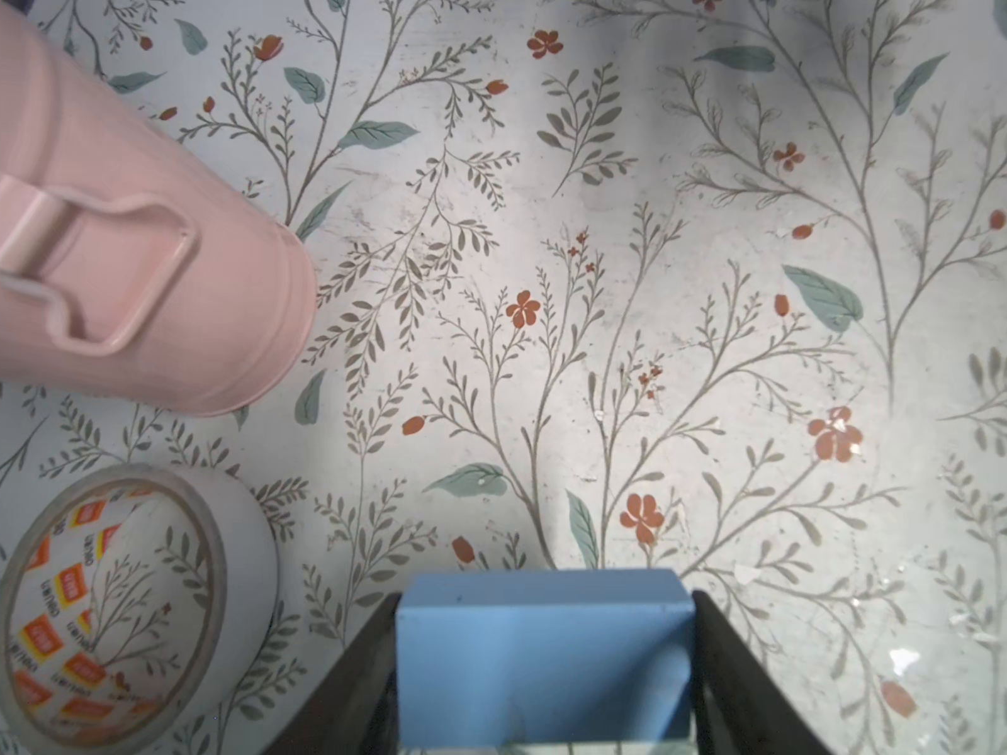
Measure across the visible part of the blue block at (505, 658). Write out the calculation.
Real size ≈ 5.9 cm
Edges: (397, 661), (691, 655)
Apparent size = sqrt((691 - 397)^2 + (661 - 655)^2) = 294 px
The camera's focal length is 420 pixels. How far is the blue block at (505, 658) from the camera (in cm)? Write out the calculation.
Depth = focal length * real size / apparent size = 420 * 5.9 / 294 = 8.4 cm
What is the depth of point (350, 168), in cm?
20.5
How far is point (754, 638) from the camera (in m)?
0.144
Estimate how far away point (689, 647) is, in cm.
8.5
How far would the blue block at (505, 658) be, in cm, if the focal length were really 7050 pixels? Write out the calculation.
Depth = focal length * real size / apparent size = 7050 * 5.9 / 294 = 141.5 cm
